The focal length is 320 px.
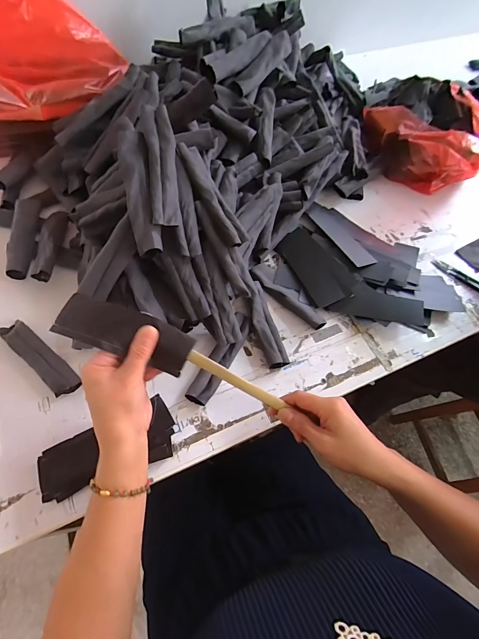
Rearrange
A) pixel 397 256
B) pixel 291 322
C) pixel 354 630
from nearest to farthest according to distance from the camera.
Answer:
pixel 354 630
pixel 291 322
pixel 397 256

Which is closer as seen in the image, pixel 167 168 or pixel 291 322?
pixel 167 168

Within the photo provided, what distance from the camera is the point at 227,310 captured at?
44.9 cm

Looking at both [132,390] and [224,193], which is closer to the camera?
[132,390]

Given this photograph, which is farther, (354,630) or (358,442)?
(358,442)

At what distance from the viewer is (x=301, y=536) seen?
17.03 inches

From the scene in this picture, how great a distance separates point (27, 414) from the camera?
0.411 m

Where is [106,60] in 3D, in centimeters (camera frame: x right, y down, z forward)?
(-26.3, -51.0, 63.2)

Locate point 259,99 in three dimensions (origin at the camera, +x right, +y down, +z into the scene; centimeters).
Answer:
(3.5, -40.2, 58.8)

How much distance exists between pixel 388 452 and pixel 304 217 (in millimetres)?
425

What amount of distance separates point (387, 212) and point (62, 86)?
0.643 meters

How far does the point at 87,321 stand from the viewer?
33.2 centimetres

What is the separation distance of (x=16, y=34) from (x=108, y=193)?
0.440 m

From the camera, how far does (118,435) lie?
0.310 metres

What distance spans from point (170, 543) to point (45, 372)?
0.314m

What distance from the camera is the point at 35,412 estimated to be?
0.414 m

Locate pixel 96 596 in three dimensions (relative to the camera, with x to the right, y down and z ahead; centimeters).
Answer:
(-13.2, 25.6, 28.8)

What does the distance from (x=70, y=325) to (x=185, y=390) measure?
17.4 centimetres

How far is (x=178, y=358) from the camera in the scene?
0.349 m

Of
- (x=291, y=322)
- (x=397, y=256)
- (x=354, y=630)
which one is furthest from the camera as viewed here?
(x=397, y=256)

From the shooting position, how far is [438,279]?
0.568m

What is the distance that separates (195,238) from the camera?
42.8 centimetres

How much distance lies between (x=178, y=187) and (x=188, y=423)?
313 mm
